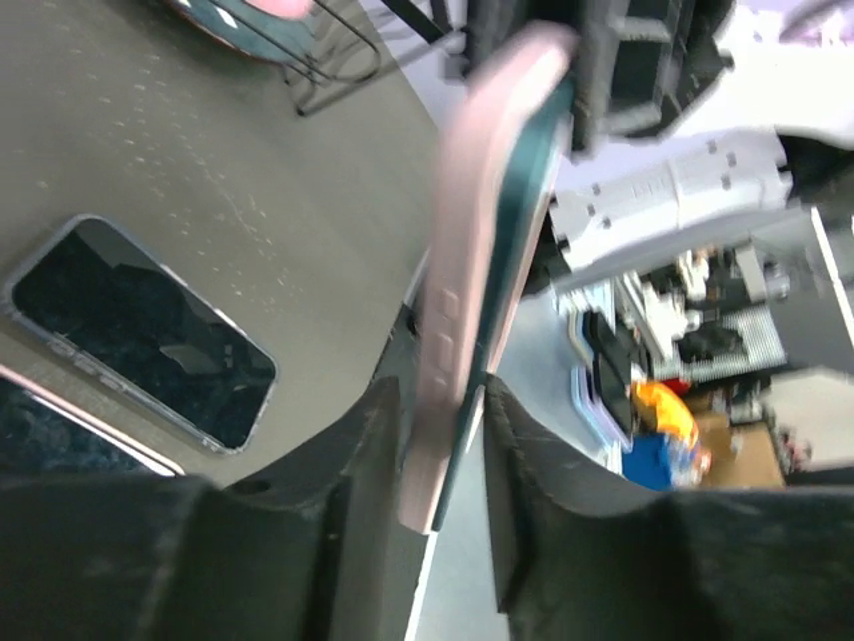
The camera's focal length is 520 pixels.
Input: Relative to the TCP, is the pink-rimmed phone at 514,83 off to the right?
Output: yes
